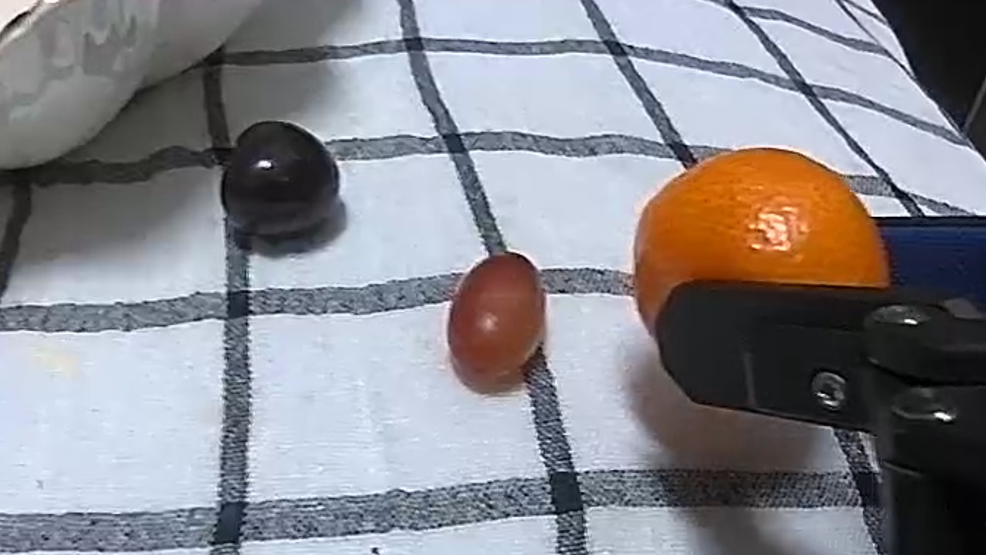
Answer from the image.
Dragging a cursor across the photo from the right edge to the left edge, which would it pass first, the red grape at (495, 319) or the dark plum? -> the red grape
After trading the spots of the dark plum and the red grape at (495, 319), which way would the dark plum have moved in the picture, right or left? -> right
